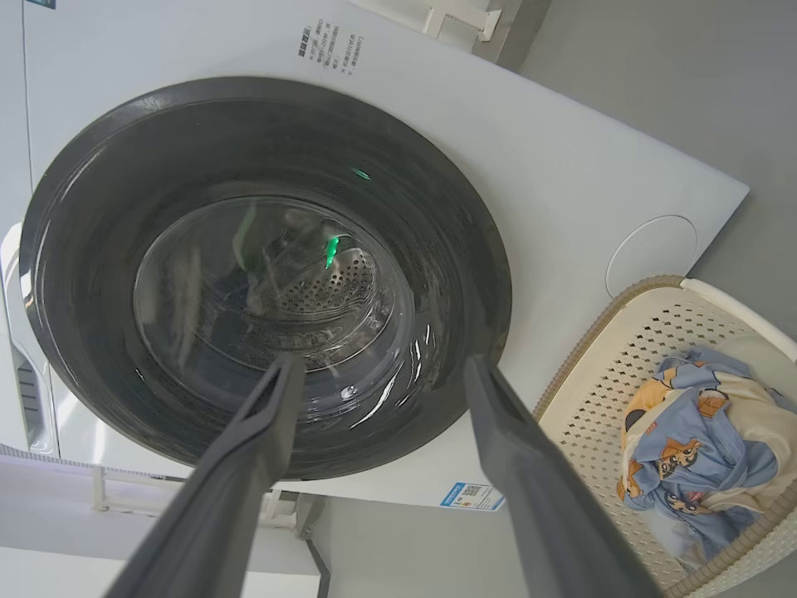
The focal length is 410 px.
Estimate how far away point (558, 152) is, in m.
0.36
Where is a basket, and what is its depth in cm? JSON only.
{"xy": [672, 314], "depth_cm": 40.0}
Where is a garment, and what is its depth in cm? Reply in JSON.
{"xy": [716, 447], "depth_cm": 32.9}
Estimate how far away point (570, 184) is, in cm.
37.9
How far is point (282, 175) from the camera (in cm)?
31.9
